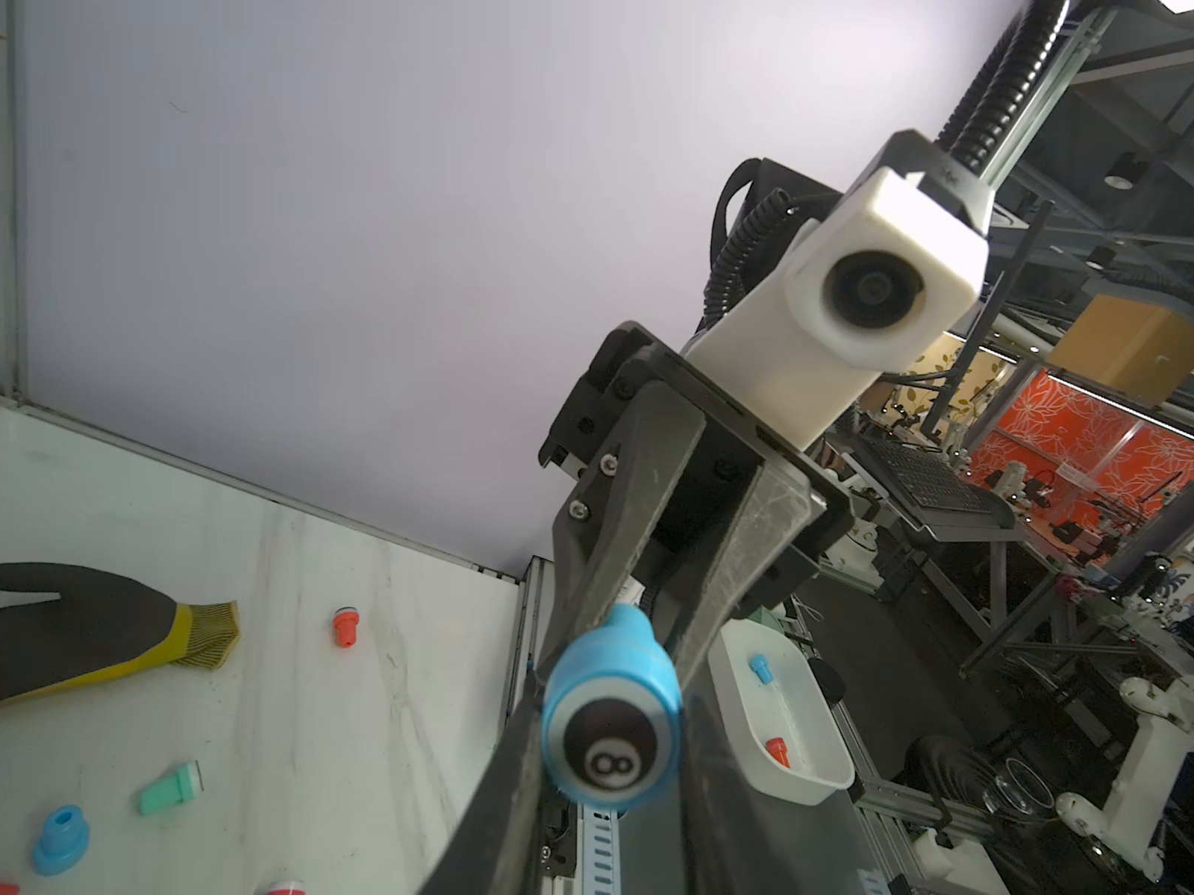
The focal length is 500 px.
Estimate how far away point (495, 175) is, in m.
0.589
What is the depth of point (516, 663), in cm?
64.4
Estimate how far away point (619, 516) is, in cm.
12.9
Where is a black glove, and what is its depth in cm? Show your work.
Location: (67, 620)
Edges: (56, 563), (79, 687)
Apparent size = sqrt((79 - 56)**2 + (687 - 563)**2) = 126 px
True size ~ 11.2 cm
Depth = focal length * true size / apparent size = 500 * 11.2 / 126 = 44.4 cm
